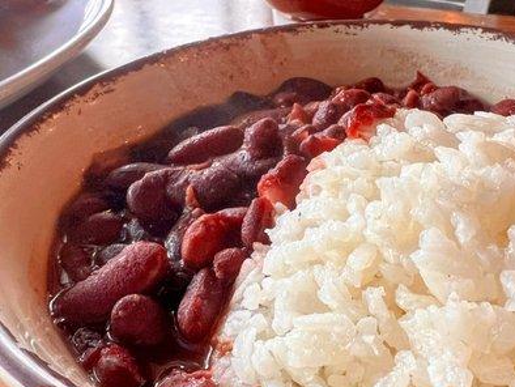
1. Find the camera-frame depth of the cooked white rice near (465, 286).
roughly 0.154 metres
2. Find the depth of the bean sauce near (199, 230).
roughly 0.183 metres
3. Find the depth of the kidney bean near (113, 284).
roughly 0.175 metres
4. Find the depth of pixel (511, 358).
roughly 0.153 metres
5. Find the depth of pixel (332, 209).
roughly 0.170 metres
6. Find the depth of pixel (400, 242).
roughly 0.162 metres
